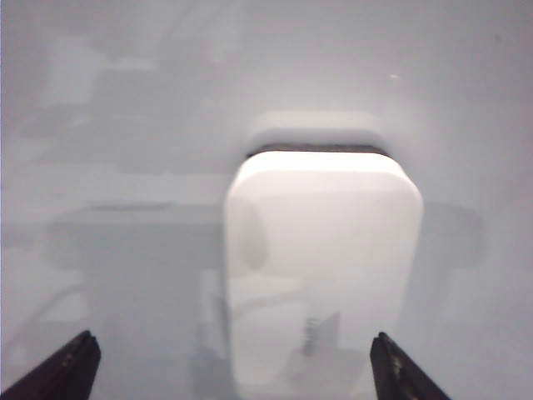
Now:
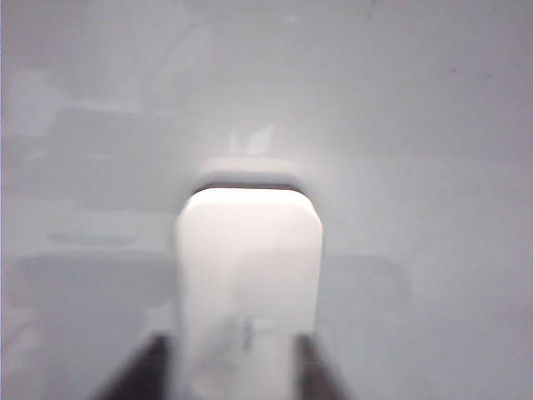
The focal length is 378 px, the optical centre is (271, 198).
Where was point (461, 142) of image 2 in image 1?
out of view
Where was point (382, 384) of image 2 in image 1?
[445, 357]
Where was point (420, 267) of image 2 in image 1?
[501, 216]
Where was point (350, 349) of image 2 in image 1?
[404, 317]
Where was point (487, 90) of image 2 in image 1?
out of view
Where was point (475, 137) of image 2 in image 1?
out of view
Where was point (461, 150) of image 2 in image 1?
out of view
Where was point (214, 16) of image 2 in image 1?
out of view
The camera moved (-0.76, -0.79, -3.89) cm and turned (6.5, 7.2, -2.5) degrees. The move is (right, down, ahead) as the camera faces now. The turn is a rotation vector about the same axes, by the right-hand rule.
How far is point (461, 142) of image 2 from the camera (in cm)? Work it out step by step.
Match in image 1: out of view, so can't triangulate
Depth by eye ~ 15.5 cm
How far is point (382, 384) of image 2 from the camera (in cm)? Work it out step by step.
Match in image 1: (445, 357)
Lens distortion: small
With the camera's turn undone = (445, 357) rotated by (-6.5, -7.2, 2.5) degrees = (390, 408)
Shift in y = 408 - 384 = 24 px
Pixels from centre = 408 - 198 = 210 px
Depth = (focal length * move down - pixels from centre * move ahead) / shift = (378 * (-0.79) - 210 * (-3.89)) / 24 = (-298.62 - (-816.9)) / 24 = 518.28 / 24 = 21.6 cm
